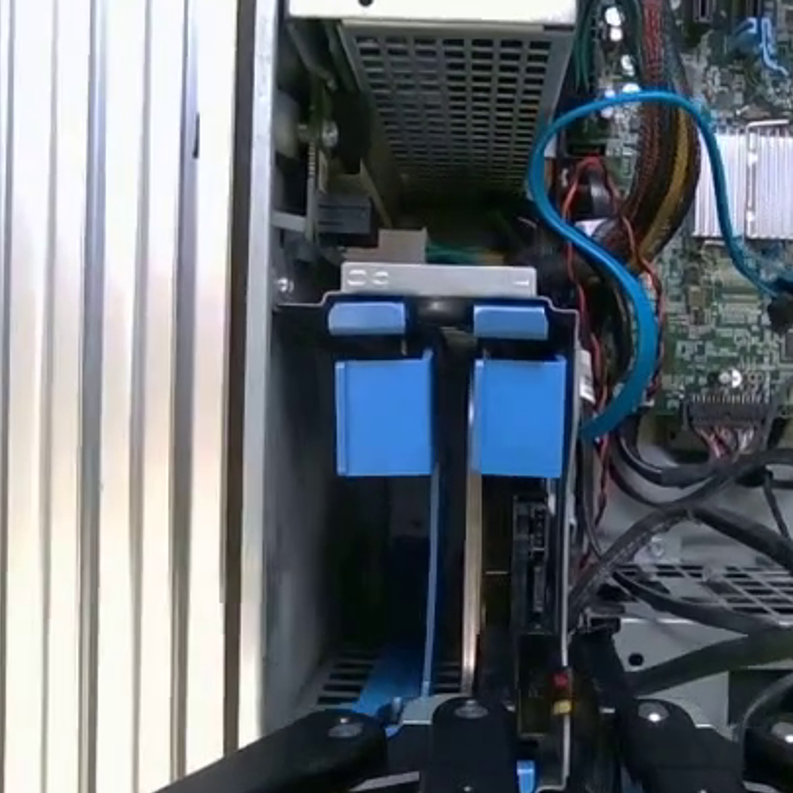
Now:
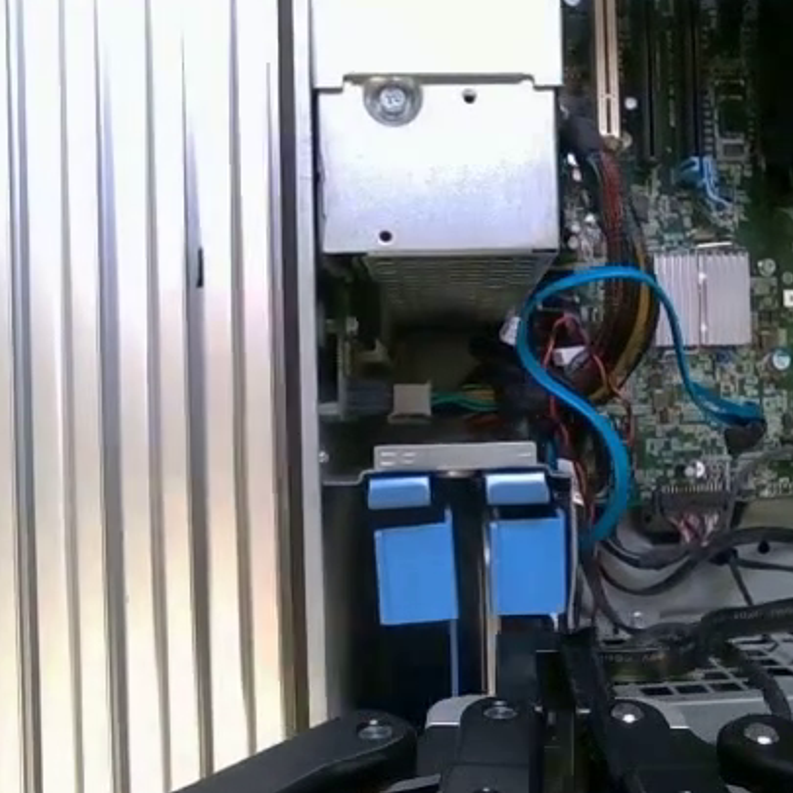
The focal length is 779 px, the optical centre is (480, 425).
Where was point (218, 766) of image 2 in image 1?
[189, 673]
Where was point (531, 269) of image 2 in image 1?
[545, 71]
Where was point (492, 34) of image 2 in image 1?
out of view
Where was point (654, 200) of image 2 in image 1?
[703, 72]
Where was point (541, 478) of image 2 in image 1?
[540, 312]
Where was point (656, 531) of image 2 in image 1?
[682, 448]
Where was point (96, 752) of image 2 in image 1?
[61, 649]
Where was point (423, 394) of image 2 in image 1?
[417, 242]
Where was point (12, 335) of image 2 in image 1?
out of view
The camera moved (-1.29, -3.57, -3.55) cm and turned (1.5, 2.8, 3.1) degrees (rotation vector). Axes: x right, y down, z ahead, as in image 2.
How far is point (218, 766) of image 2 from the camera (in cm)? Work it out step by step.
In image 1: (189, 673)
Lens distortion: small
Without the rotation = (189, 673) rotated by (-1.5, -2.8, -3.1) degrees = (157, 718)
Parallax in x = 157 - 218 = -61 px
Pixels from centre = 157 - 480 = -323 px
Depth = (focal length × move right - pixels from centre × move ahead) / parallax = (779 × (-1.29) - (-323) × (-3.55)) / (-61) = (-1004.91 - 1146.65) / (-61) = -2151.56 / (-61) = 35.3 cm
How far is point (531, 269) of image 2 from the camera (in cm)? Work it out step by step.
In image 1: (545, 71)
Lens distortion: small
Without the rotation = (545, 71) rotated by (-1.5, -2.8, -3.1) degrees = (488, 94)
Parallax in y = 94 - 269 = -175 px
Pixels from centre = 94 - 425 = -331 px
Depth = (focal length × move down - pixels from centre × move ahead) / parallax = (779 × (-3.57) - (-331) × (-3.55)) / (-175) = (-2781.03 - 1175.05) / (-175) = -3956.08 / (-175) = 22.6 cm
